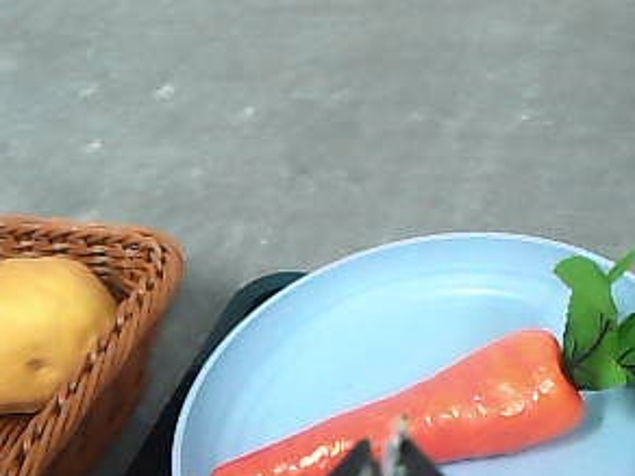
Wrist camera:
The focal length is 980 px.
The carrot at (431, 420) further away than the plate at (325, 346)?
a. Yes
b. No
b
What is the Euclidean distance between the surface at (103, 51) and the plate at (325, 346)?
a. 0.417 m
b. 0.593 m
a
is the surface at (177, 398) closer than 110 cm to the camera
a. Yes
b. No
a
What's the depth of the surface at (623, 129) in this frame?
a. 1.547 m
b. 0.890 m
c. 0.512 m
c
